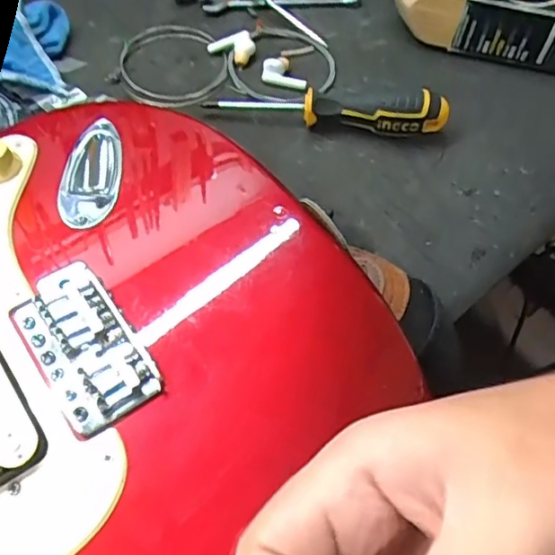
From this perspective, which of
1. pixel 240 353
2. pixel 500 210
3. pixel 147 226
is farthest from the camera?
pixel 147 226

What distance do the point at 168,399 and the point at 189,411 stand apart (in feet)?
0.037

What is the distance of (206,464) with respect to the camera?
0.240 m

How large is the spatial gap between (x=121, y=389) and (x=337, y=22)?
0.369 m

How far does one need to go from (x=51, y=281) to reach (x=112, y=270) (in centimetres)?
74.2

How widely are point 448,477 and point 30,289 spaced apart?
20.7cm

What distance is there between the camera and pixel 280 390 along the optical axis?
10.11 inches

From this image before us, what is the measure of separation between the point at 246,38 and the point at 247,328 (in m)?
0.274

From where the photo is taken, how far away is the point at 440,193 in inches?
15.22

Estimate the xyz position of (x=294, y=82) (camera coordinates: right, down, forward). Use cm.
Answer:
(1.2, -14.4, 43.3)

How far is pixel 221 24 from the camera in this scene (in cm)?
48.6

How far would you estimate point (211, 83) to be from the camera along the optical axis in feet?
1.461

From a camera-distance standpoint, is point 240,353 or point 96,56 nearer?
point 240,353

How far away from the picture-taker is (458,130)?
1.351 feet

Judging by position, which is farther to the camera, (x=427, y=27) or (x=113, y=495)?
(x=427, y=27)

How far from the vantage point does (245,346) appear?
0.268 metres

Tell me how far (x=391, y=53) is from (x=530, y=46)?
105 millimetres

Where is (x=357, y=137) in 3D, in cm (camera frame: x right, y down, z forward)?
(5.6, -9.7, 40.8)

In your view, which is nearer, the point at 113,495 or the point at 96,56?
the point at 113,495

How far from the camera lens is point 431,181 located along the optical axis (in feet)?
1.286

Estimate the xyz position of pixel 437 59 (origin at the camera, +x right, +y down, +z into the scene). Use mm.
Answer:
(131, -177, 477)

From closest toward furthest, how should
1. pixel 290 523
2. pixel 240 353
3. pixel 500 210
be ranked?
pixel 290 523 < pixel 240 353 < pixel 500 210

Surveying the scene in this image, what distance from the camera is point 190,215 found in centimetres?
100.4
